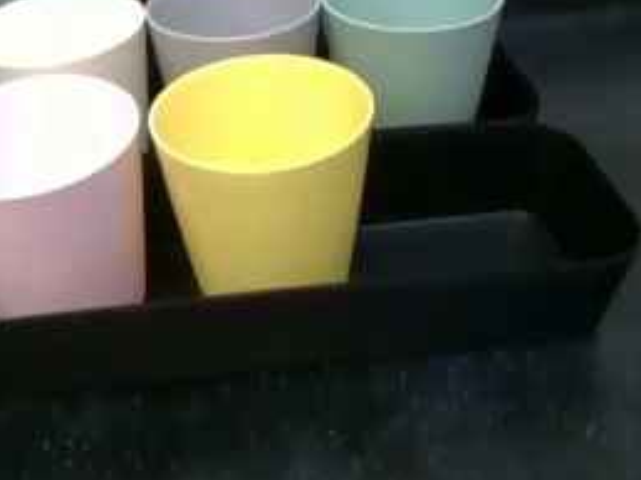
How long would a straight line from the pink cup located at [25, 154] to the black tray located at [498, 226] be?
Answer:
198 millimeters
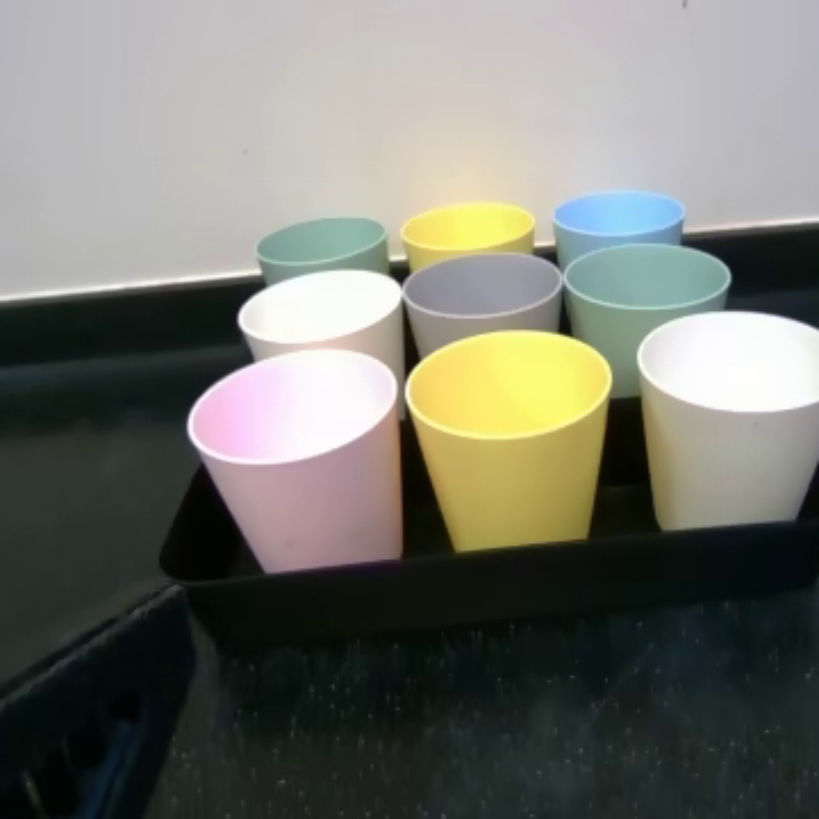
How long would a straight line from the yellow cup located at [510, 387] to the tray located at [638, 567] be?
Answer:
86 millimeters
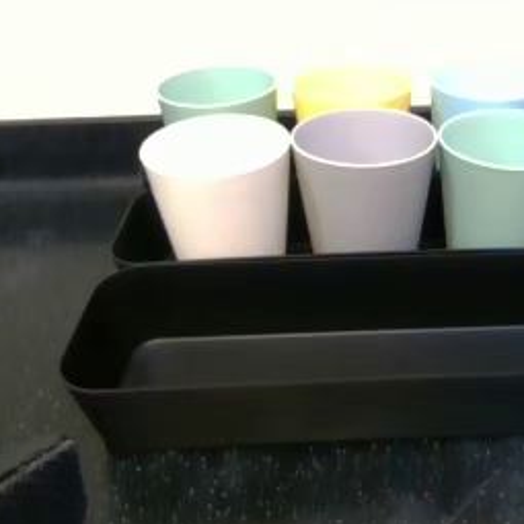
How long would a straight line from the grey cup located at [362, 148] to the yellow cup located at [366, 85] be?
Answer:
58 millimeters
